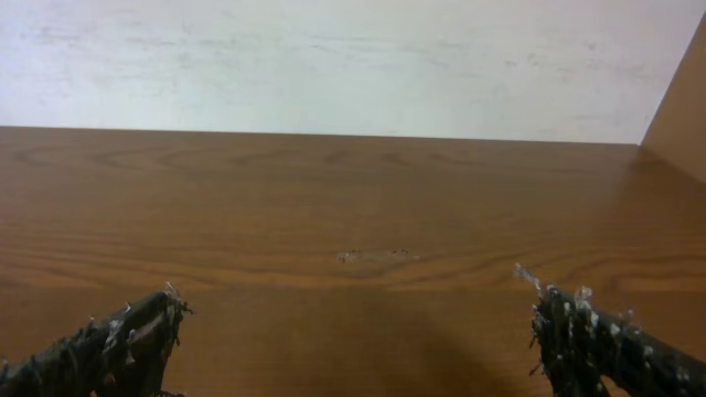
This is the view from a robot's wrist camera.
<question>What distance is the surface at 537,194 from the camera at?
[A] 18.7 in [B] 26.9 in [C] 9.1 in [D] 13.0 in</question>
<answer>A</answer>
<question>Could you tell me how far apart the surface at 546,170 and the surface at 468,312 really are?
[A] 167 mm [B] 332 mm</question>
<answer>B</answer>
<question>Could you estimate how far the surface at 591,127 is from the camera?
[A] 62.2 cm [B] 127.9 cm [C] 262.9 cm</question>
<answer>A</answer>
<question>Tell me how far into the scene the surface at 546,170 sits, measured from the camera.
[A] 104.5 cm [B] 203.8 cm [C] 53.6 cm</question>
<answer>C</answer>
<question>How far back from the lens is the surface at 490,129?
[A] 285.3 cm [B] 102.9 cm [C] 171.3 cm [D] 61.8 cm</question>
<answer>D</answer>
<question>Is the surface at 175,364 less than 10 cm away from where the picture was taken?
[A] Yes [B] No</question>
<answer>B</answer>
